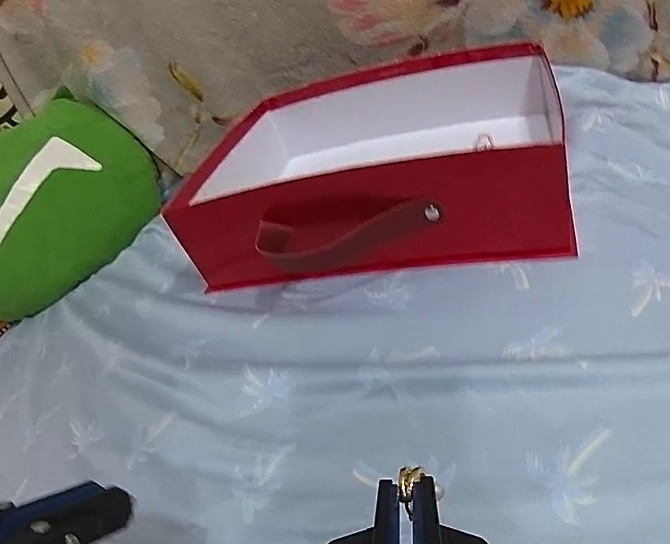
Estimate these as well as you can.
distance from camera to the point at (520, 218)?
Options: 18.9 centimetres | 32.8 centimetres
32.8 centimetres
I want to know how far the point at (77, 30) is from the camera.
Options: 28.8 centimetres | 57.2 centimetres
57.2 centimetres
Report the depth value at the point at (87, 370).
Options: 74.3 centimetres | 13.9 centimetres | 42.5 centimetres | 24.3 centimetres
42.5 centimetres
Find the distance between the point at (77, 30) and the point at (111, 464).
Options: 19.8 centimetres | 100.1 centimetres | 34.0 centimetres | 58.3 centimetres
58.3 centimetres
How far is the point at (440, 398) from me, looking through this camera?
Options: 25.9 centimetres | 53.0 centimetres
25.9 centimetres
